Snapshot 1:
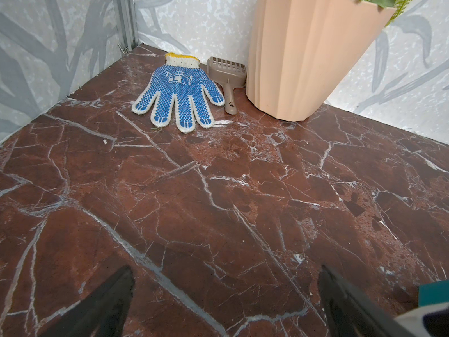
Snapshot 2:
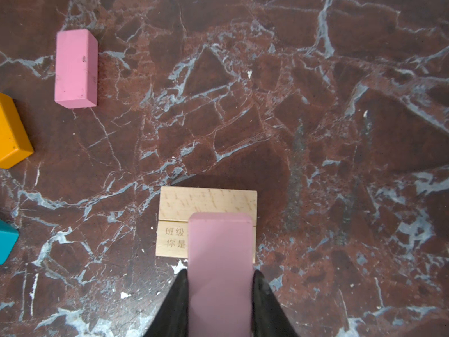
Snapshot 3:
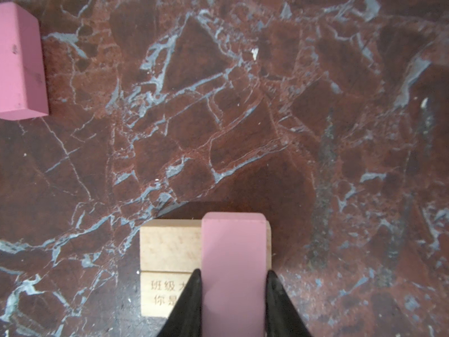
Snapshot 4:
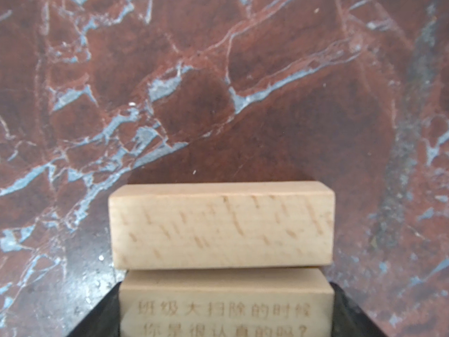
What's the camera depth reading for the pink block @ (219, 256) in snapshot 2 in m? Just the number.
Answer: 0.086
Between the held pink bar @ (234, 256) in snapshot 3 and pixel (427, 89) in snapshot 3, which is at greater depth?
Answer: pixel (427, 89) in snapshot 3
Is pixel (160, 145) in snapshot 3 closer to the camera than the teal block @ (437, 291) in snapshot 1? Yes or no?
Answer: Yes
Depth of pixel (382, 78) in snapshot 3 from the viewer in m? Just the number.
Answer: 0.109
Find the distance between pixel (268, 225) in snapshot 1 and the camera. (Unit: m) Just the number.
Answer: 0.232
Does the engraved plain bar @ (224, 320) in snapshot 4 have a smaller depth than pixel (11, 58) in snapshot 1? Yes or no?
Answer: Yes
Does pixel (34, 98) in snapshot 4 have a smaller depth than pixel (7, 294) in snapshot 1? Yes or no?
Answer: Yes
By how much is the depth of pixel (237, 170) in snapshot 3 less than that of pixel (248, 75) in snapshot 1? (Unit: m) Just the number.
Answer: 0.241
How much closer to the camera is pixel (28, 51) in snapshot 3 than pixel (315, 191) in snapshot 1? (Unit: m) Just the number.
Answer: 0.156
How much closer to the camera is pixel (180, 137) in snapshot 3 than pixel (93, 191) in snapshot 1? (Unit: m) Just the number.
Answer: 0.091
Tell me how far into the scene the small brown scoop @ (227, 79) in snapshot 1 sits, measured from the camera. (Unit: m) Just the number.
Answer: 0.397
